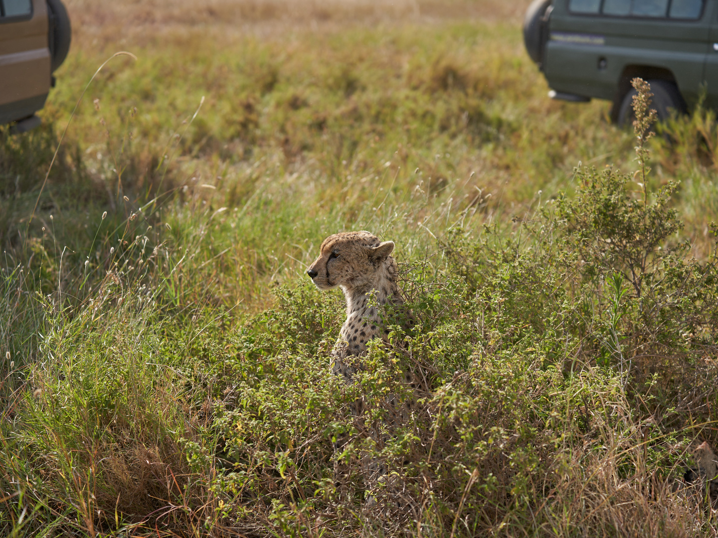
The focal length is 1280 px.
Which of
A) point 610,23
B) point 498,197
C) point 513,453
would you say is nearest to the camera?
point 513,453

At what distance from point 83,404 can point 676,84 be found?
10139mm

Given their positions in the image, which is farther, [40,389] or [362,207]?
[362,207]

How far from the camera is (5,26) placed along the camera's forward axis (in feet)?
37.2

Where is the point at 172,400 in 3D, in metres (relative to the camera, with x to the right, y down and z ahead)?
(-0.83, 0.58, 5.66)

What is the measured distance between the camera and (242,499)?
5446mm

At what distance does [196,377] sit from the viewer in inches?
250

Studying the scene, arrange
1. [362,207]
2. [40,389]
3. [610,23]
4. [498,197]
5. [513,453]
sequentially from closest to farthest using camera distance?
[513,453] → [40,389] → [362,207] → [498,197] → [610,23]

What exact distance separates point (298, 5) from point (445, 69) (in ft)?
73.9

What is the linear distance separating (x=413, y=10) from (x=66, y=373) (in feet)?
130

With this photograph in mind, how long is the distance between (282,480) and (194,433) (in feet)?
1.50

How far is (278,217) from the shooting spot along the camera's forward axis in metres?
9.01

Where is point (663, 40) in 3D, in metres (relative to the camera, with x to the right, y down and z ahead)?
(3.23, -2.42, 13.56)

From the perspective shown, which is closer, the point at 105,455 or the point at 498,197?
the point at 105,455

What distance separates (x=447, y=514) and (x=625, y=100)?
11.0 m

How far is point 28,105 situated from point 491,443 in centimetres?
915

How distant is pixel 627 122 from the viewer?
14.4m

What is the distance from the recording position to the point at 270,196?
10449 mm

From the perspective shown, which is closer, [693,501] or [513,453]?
[513,453]

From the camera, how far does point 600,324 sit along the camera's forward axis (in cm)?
614

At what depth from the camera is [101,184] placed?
11.5 metres

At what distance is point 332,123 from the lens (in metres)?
15.1

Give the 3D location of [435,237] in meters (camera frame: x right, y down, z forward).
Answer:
(0.43, -0.18, 7.25)
